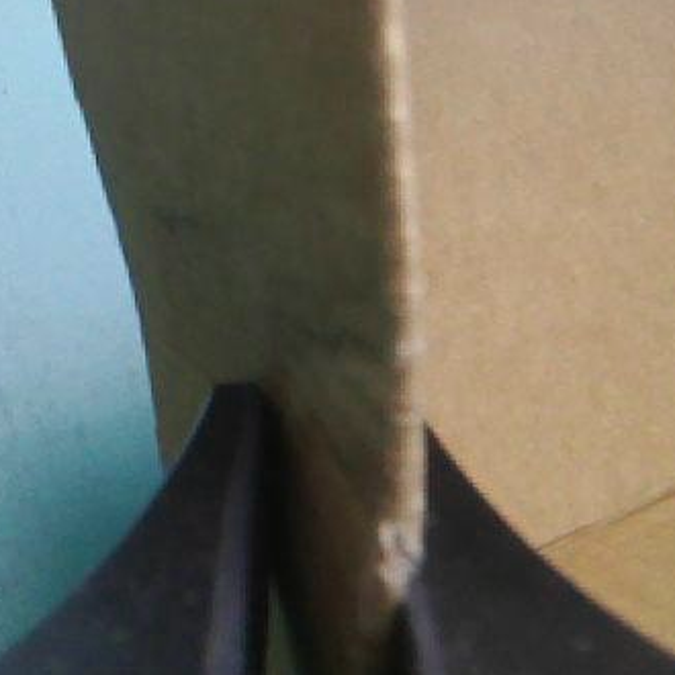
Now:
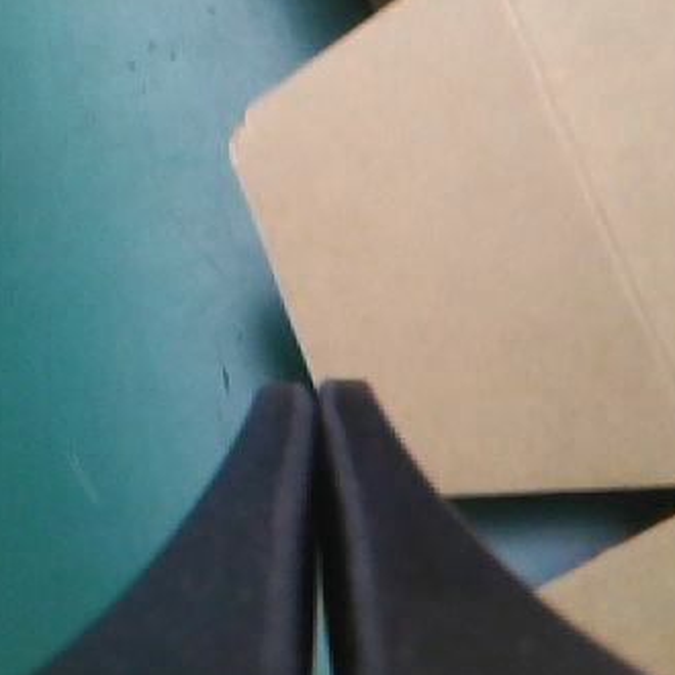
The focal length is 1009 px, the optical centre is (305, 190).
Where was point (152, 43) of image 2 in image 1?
out of view
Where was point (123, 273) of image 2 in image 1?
out of view
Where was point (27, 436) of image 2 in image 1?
out of view
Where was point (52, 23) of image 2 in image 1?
out of view
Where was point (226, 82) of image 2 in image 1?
out of view
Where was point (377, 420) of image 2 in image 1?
on the gripper
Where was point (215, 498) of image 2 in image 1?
on the gripper
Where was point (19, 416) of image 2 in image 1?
out of view
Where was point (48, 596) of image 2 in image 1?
out of view
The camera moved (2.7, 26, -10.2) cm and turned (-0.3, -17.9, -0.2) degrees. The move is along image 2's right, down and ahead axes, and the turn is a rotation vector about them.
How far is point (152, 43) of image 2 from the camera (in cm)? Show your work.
Same point in image 1: out of view, so can't triangulate
Depth ~ 41.8 cm
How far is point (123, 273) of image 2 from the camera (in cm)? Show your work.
Same point in image 1: out of view, so can't triangulate
Depth ~ 36.5 cm
